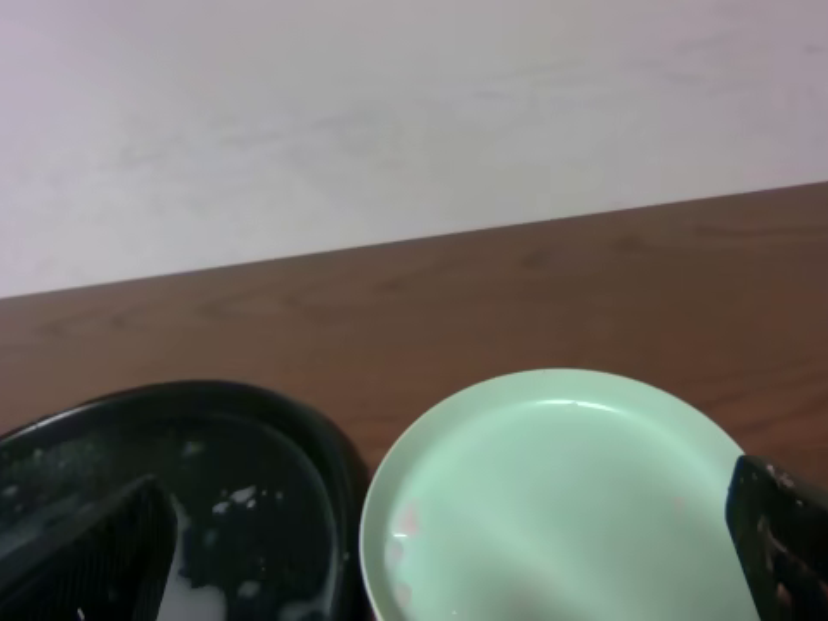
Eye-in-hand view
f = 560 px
> Question for the scene: gripper goes 40 cm ahead in its facing direction — is the plate at <549, 492> still beyond it?
nope
> With respect to the gripper, is the plate at <549, 492> located on the left or on the right?
right
